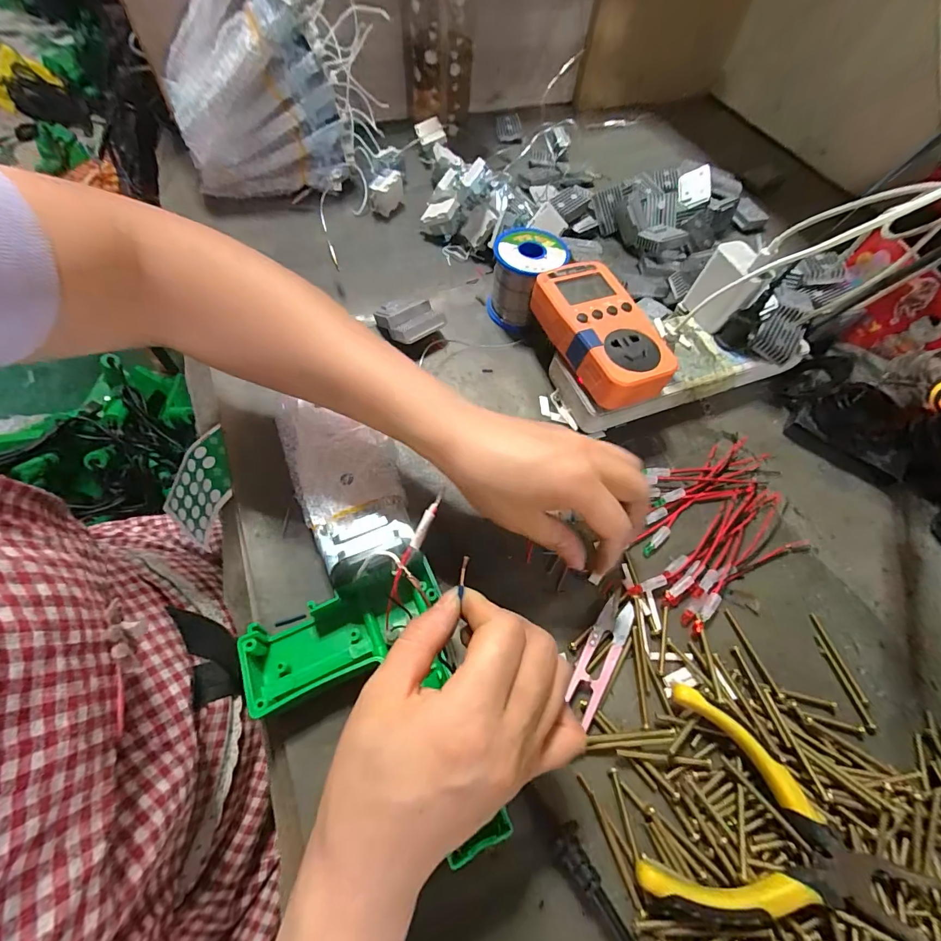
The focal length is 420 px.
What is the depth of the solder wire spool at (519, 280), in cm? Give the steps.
Endpoints: (550, 233), (494, 322)
Real span ≈ 9.8 cm
Span in pixels = √((550 − 494)² + (322 − 233)²) = 105 px
Distance from the camera = focal length × real span ÷ span in pixels = 420 × 9.8 ÷ 105 = 39.2 cm
